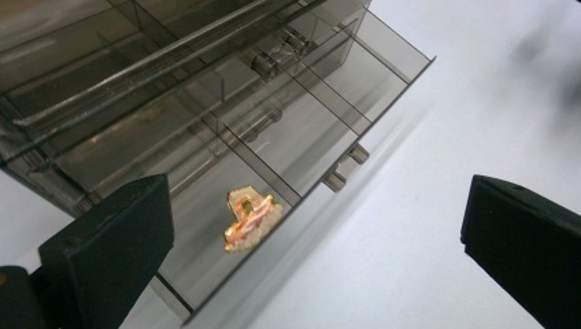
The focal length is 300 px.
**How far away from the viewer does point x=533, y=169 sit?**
Looks like 269mm.

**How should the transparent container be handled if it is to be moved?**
Keep it level and grip it gently.

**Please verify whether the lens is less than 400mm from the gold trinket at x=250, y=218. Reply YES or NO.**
YES

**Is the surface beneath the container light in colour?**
Yes, the surface beneath the container is light in colour.

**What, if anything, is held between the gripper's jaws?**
Nothing is held.

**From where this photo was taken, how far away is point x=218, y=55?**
About 126mm from the camera.

